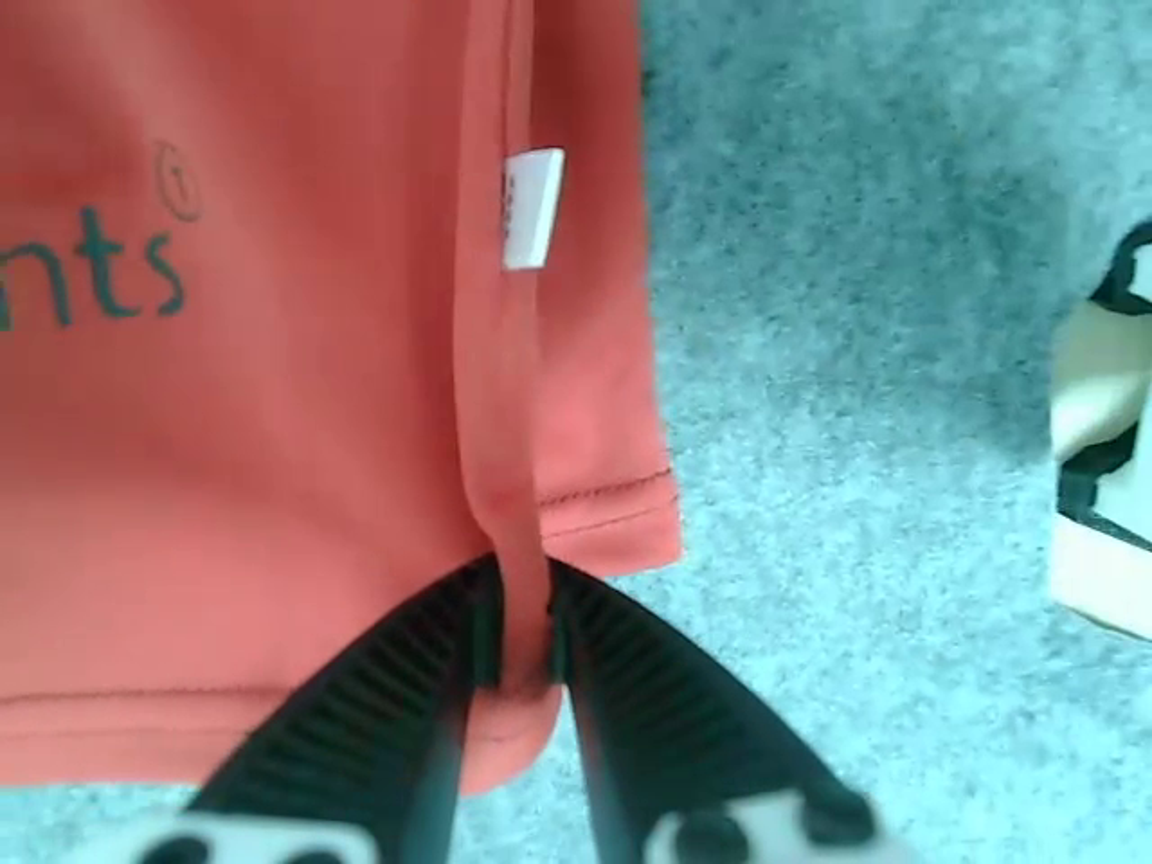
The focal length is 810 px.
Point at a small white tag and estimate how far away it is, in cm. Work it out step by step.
Position in the image: (531, 186)
Edge pixels: (533, 150), (533, 269)
Size in the image = 269 − 150 = 119 px
Real size ≈ 1.7 cm
Depth = focal length × real size ÷ size in the image = 810 × 1.7 ÷ 119 = 11.6 cm
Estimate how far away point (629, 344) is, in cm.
15.7
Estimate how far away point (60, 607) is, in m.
0.135
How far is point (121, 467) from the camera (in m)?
0.131
